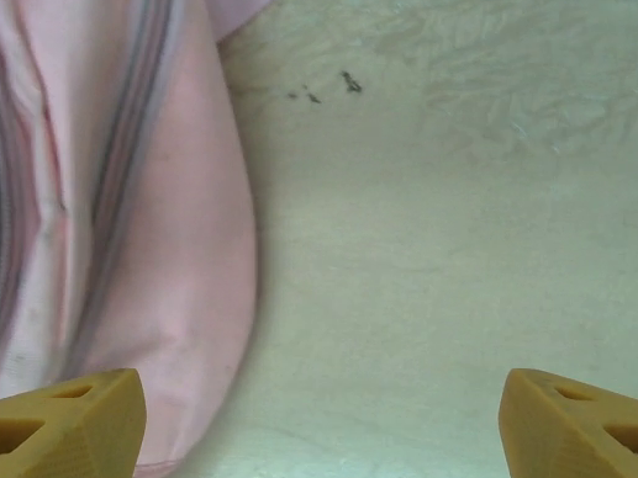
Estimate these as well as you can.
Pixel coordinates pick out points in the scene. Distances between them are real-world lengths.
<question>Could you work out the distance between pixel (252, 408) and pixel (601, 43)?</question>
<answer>Pixel (252, 408) and pixel (601, 43) sit about 189 mm from each other.</answer>
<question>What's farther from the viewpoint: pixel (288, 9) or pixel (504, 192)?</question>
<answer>Comparing how far pixel (288, 9) and pixel (504, 192) are from the camera, the farther is pixel (288, 9).</answer>
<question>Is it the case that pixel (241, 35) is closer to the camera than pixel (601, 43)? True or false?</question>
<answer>False.</answer>
